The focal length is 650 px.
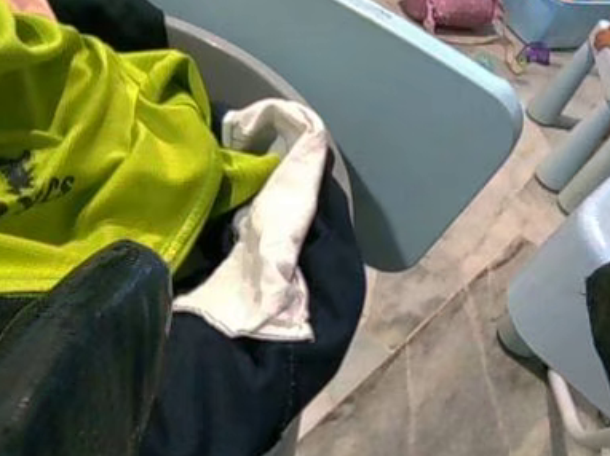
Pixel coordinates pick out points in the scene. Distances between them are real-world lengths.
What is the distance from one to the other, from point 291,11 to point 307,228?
0.697ft

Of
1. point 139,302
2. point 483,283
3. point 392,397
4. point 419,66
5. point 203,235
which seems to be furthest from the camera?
point 483,283

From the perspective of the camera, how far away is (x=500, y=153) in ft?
1.47

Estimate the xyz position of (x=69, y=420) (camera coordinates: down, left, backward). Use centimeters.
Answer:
(2.0, 2.4, -6.7)

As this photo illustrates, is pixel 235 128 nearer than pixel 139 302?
No

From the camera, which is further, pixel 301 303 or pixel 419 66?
pixel 419 66

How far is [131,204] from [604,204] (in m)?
0.26

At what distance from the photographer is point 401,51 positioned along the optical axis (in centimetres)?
45.7

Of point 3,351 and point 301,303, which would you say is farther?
point 301,303

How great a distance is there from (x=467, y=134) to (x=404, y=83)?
58 millimetres

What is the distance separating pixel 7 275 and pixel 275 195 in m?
0.14

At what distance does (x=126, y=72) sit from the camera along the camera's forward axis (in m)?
0.42

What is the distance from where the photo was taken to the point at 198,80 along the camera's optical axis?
0.41 m

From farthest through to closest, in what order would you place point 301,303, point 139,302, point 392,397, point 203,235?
point 392,397 > point 203,235 > point 301,303 > point 139,302

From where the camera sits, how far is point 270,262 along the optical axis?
32.3cm

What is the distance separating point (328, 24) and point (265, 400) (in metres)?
0.30

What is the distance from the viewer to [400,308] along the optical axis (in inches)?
44.82

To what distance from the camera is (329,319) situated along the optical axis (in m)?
0.32

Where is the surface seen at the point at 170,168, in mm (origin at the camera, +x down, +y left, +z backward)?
(-34, 78, -377)

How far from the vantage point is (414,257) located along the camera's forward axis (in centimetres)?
52.0

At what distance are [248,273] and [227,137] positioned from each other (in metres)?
0.12

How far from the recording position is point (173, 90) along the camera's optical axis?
0.41m

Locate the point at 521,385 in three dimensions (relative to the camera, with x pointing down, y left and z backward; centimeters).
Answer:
(27.2, -37.3, -109.8)
